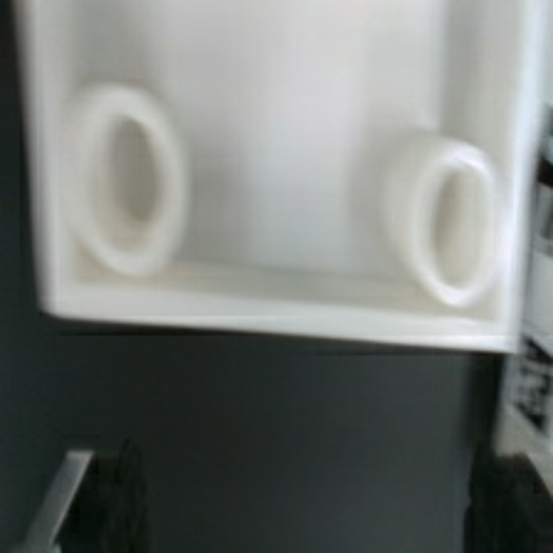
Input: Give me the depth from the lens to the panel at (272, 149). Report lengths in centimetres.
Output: 16.1 centimeters
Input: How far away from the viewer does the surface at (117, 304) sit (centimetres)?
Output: 15.1 centimeters
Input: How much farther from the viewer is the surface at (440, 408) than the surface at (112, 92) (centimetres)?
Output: 4.9 centimeters
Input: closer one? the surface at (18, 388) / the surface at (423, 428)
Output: the surface at (18, 388)
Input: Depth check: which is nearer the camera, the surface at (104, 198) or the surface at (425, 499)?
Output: the surface at (104, 198)
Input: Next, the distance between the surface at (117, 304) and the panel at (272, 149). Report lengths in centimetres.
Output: 7.0 centimeters
